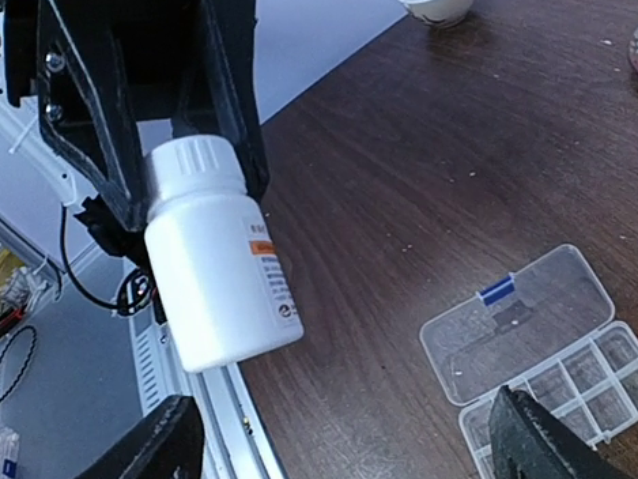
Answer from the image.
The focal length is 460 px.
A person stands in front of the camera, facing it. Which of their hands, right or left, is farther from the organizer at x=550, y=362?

right

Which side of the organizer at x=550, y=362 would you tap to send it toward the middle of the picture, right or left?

right

